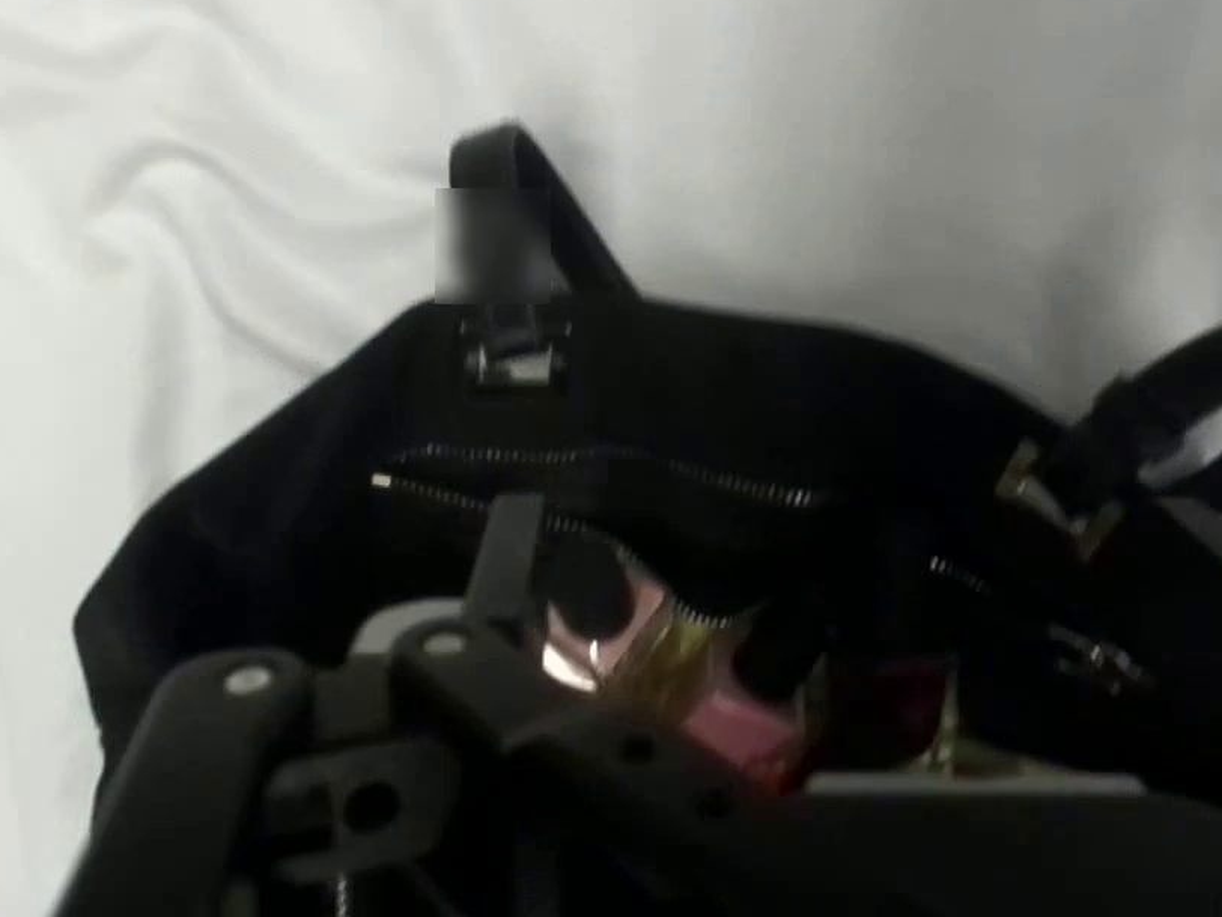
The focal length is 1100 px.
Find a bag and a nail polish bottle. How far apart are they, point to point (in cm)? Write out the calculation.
Bag: at (789, 455), depth ≈ 26.2 cm
Nail polish bottle: at (748, 718), depth ≈ 27.8 cm
Difference across the image ≈ 6.8 cm
Depth difference = 27.8 − 26.2 = 1.6 cm
Distance = √(difference across the image² + depth difference²) = √(6.8² + 1.6²) = 7.0 cm
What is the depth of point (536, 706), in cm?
10.1
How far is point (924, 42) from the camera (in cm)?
30.1
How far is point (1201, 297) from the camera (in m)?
0.299
